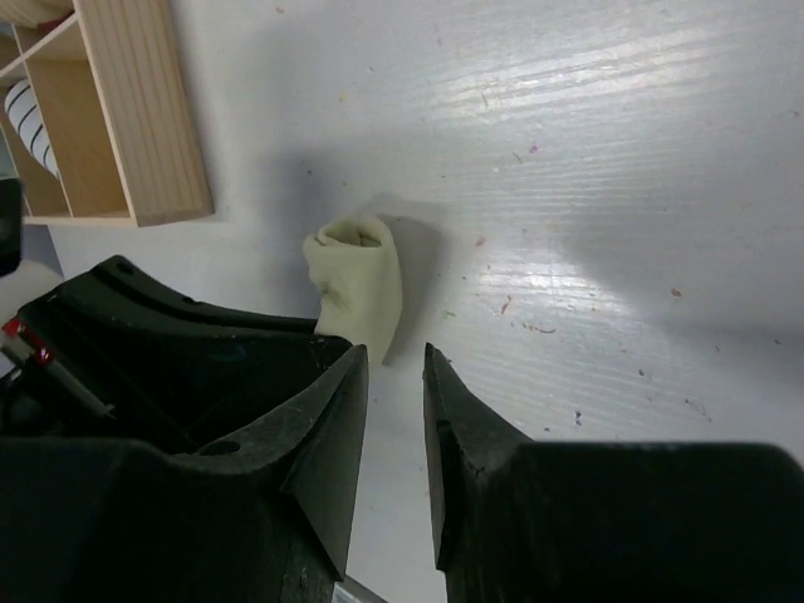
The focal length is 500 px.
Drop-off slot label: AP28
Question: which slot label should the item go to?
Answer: It should go to the slot labelled AP28.

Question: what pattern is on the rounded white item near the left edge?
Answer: Dark stripes

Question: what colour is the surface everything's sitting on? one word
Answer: White

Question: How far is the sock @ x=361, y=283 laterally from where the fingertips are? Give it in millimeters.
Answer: Left: 16mm.

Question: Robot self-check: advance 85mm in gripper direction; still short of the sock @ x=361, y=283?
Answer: No.

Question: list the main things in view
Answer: Cream rolled-up soft item, wooden compartment box, black gripper parts

